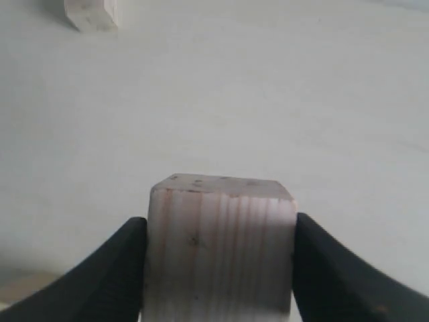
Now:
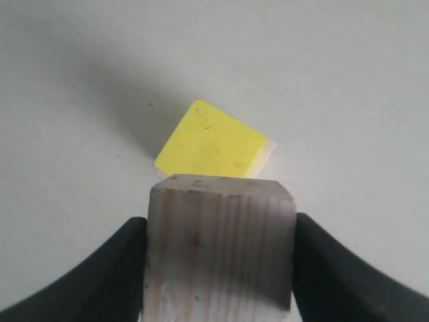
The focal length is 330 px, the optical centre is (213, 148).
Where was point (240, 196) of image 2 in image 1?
moved
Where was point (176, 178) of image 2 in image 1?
moved
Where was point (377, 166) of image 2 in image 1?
hidden
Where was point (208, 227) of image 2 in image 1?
moved
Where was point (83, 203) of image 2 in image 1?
out of view
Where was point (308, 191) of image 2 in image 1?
out of view
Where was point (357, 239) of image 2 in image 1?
out of view
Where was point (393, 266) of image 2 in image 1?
out of view
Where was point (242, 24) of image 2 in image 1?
[36, 152]
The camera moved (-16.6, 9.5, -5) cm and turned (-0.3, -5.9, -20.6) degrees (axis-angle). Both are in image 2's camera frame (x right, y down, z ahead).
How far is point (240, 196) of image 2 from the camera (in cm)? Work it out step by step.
Match in image 1: it moved, so can't triangulate
Estimated depth ≈ 10.3 cm
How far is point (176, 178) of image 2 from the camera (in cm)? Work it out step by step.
Match in image 1: it moved, so can't triangulate
Estimated depth ≈ 12.8 cm
